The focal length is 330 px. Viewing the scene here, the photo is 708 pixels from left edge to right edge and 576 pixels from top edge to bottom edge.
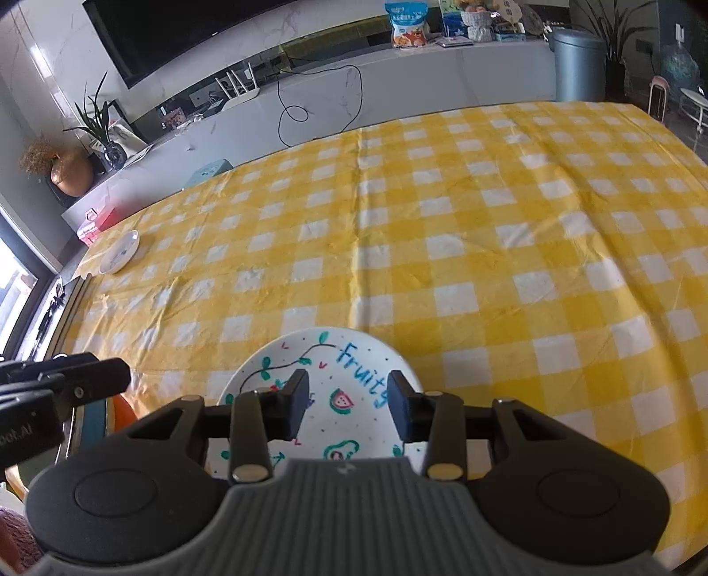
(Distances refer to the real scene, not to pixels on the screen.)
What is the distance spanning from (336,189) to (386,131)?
14.7 cm

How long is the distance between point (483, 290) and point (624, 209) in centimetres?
18.8

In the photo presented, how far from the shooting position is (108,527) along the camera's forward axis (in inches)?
1.30

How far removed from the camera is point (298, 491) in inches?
1.99

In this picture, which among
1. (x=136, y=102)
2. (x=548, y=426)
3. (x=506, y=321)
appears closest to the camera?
(x=548, y=426)

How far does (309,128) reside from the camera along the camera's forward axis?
1.387 meters

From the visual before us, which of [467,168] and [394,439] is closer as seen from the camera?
[394,439]

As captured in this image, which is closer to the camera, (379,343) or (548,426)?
(548,426)

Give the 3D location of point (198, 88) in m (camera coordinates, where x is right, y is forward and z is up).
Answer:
(-0.817, 1.395, 1.134)

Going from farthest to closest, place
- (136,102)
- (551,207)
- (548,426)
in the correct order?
1. (136,102)
2. (551,207)
3. (548,426)

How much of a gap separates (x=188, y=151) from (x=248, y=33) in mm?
683

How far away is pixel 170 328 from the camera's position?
1.032 ft

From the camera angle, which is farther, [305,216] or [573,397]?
[305,216]

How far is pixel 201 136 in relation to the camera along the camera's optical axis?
4.560 ft

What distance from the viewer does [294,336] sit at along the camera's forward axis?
0.230 m

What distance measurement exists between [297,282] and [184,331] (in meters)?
0.129

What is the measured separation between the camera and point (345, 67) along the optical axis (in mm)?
1182

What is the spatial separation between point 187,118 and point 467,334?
190.4 centimetres

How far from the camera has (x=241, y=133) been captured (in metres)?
1.392

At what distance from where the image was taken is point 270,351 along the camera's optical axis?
230mm

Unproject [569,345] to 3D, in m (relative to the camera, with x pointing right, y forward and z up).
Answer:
(0.148, 0.185, -0.032)

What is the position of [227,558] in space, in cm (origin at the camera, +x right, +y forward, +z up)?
(-1.7, 3.4, -3.7)

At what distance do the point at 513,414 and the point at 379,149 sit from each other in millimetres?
397
